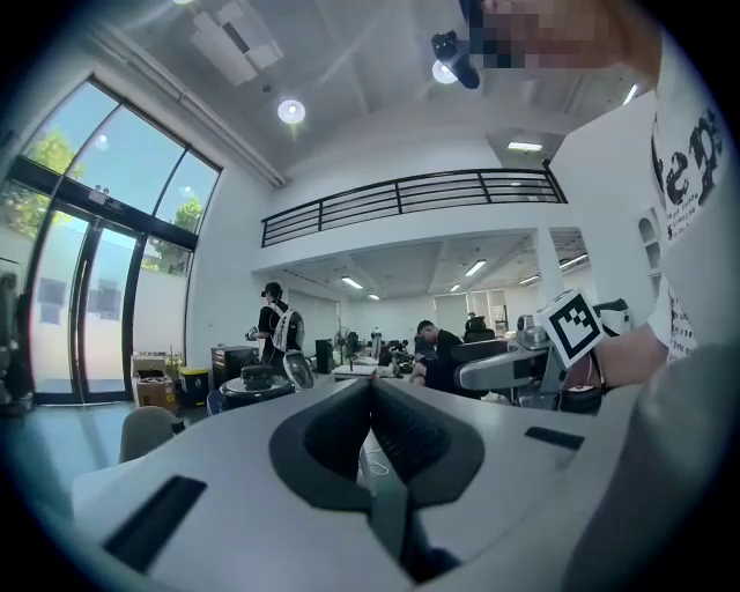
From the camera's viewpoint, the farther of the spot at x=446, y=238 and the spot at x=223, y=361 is the spot at x=446, y=238.
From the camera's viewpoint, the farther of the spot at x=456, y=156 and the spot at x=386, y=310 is the spot at x=386, y=310.
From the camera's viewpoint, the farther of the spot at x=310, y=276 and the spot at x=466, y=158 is the spot at x=310, y=276.
